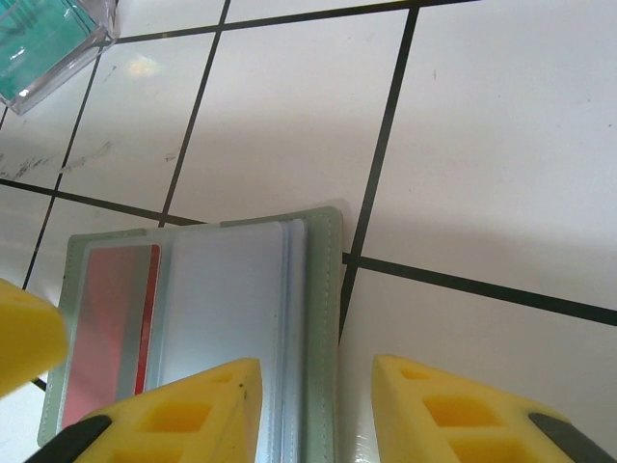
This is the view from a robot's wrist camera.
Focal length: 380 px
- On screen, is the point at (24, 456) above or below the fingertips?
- below
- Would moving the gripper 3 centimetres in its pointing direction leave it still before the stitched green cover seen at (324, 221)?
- yes
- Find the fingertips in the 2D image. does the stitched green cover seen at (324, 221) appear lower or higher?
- higher
